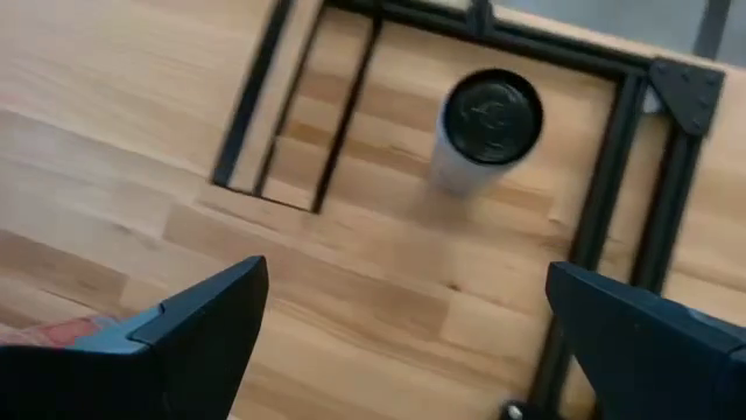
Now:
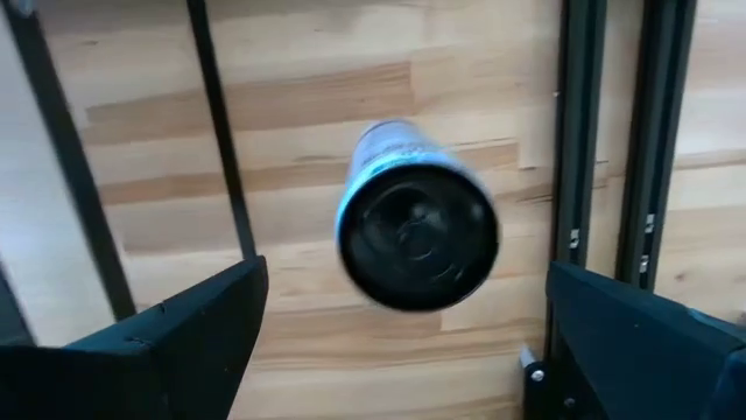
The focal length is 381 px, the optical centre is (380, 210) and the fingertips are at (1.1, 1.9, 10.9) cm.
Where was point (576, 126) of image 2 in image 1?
[600, 196]
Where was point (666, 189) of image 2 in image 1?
[662, 280]
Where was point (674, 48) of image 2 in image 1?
[684, 170]
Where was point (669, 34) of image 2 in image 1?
[681, 158]
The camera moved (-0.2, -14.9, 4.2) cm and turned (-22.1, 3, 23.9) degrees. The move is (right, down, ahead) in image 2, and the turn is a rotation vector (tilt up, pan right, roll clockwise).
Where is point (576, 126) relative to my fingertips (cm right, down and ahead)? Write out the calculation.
Same point in image 1: (600, 196)
Lens distortion: small
Without the rotation = (600, 196) rotated by (22.1, -3, -23.9) degrees = (544, -53)
Parallax in y = -53 − 126 = -179 px
Pixels from centre = -53 − 210 = -263 px
Depth = (focal length × move down − pixels from centre × move ahead) ÷ parallax = (381 × (-14.9) − (-263) × 4.2) ÷ (-179) = (-5676.9 − (-1104.6)) ÷ (-179) = -4572.3 ÷ (-179) = 25.5 cm
Right of the camera = (x − centre x) × depth ÷ focal length = (576 − 380) × 25.5 ÷ 381 = 13.1 cm
Down from the camera = (y − centre y) × depth ÷ focal length = (126 − 210) × 25.5 ÷ 381 = -5.6 cm
Offset = (right, down, depth) − fingertips = (13.1, -5.6, 25.5) − (1.1, 1.9, 10.9) = (12.0, -7.5, 14.6) cm
Between the fingers? no
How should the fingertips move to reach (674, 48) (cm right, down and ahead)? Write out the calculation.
Same point in image 1: (684, 170)
Lens distortion: small
Without the rotation = (684, 170) rotated by (22.1, -3, -23.9) degrees = (627, -128)
Parallax in y = -128 − 48 = -176 px
Pixels from centre = -128 − 210 = -338 px
Depth = (focal length × move down − pixels from centre × move ahead) ÷ parallax = (381 × (-14.9) − (-338) × 4.2) ÷ (-176) = (-5676.9 − (-1419.6)) ÷ (-176) = -4257.3 ÷ (-176) = 24.2 cm
Right of the camera ≈ 18.9 cm
Down from the camera ≈ -10.4 cm
Offset = (right, down, depth) − fingertips = (18.9, -10.4, 24.2) − (1.1, 1.9, 10.9) = (17.8, -12.3, 13.3) cm
Between the fingers? no
